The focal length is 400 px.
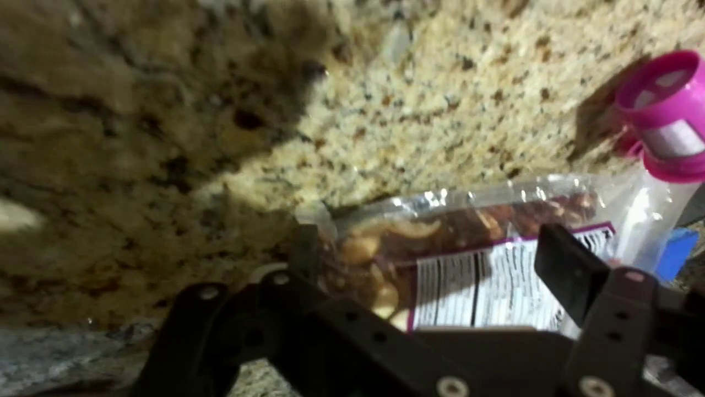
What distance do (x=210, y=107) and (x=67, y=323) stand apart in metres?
0.127

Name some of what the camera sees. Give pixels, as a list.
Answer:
- packet [495, 275]

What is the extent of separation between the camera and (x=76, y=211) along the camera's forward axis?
0.453 feet

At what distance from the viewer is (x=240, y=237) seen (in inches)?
7.10

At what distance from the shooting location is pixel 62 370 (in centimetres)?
20.4

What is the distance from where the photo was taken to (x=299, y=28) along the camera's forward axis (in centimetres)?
12.1

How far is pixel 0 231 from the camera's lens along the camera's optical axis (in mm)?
133

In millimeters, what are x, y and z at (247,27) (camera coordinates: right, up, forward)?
(-31, 49, 115)

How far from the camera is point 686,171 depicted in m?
0.202

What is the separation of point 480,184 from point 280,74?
0.138m

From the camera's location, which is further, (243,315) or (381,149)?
(381,149)

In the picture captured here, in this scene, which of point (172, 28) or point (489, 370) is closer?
point (489, 370)

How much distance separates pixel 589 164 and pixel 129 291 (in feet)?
0.883

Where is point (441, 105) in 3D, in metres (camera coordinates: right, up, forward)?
(0.036, 0.039, 0.167)

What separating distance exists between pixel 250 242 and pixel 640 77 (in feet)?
0.683

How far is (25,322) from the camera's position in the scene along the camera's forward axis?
16.8 cm

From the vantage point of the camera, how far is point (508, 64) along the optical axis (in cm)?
16.5

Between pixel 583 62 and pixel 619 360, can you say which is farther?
pixel 583 62
